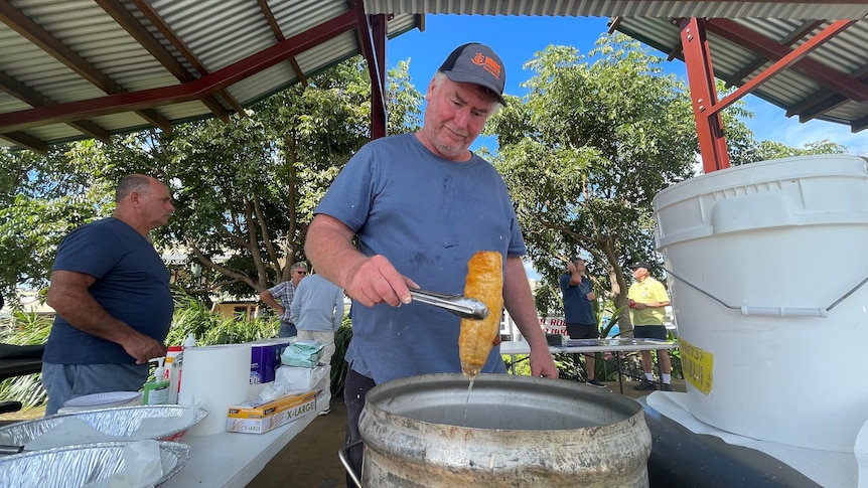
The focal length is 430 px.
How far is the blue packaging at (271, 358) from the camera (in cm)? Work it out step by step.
Endpoints: (271, 338), (271, 382)
True span ≈ 20.6 cm
Span in pixels = 382 − 338 = 44 px
Distance = focal length × true span / span in pixels = 430 × 20.6 / 44 = 201.3 cm
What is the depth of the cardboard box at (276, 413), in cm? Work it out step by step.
Endpoints: (226, 425), (316, 406)
True span ≈ 31.2 cm
Span in pixels = √((316 − 226)² + (425 − 406)²) = 92 px
Distance = focal length × true span / span in pixels = 430 × 31.2 / 92 = 145.8 cm
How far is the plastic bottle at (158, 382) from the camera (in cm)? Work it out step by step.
Endpoints: (158, 358), (155, 404)
True span ≈ 17.7 cm
Span in pixels = √((158 − 155)² + (404 − 358)²) = 46 px
Distance = focal length × true span / span in pixels = 430 × 17.7 / 46 = 165.5 cm
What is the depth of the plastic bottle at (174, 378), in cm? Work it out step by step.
Endpoints: (175, 346), (170, 404)
True span ≈ 23.1 cm
Span in pixels = √((175 − 170)² + (404 − 346)²) = 58 px
Distance = focal length × true span / span in pixels = 430 × 23.1 / 58 = 171.3 cm
